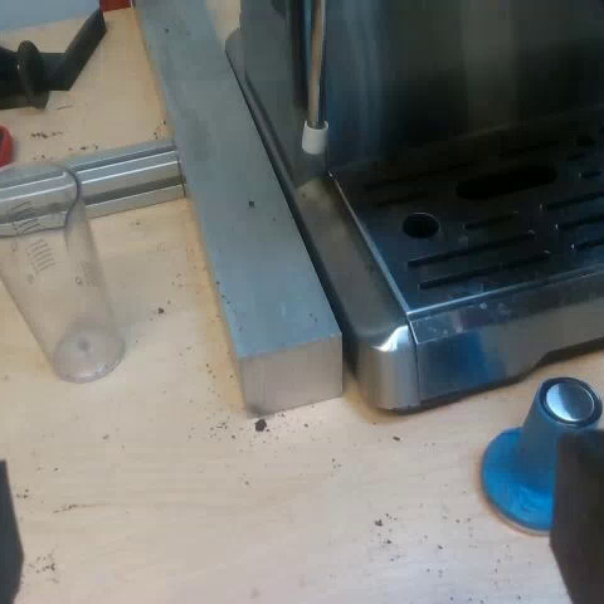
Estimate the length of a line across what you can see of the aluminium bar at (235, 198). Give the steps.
True size ≈ 5.0 cm
Edge pixels: (194, 210), (280, 186)
Size in the image = √((280 - 194)² + (210 - 186)²) = 89 px
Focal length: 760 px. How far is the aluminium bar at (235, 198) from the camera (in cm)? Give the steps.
Depth = focal length · true size / size in the image = 760 · 5.0 / 89 = 42.7 cm
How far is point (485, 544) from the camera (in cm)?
33.6
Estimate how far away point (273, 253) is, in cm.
39.8
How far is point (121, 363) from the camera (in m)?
0.424
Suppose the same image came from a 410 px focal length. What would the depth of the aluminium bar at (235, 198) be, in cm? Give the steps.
Depth = focal length · true size / size in the image = 410 · 5.0 / 89 = 23.0 cm
